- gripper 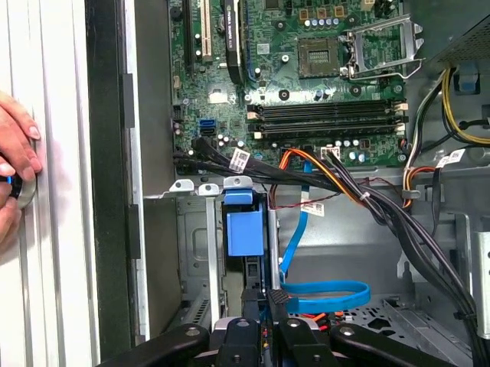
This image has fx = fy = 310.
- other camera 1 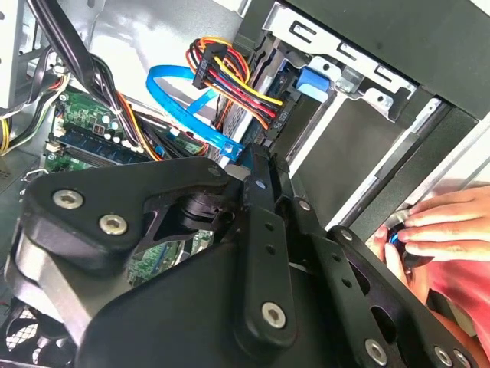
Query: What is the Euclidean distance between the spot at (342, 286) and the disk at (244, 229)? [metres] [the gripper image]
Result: I get 0.083 meters.
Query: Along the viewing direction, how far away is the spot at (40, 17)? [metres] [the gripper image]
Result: 0.361 meters from the camera.
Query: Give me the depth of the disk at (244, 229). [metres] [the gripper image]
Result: It's about 0.183 meters away.
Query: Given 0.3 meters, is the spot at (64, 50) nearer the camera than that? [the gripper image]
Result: nope
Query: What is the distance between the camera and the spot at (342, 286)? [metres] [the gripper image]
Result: It's about 0.208 meters away.
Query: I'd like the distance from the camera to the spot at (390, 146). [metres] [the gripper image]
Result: It's roughly 0.317 meters from the lens.
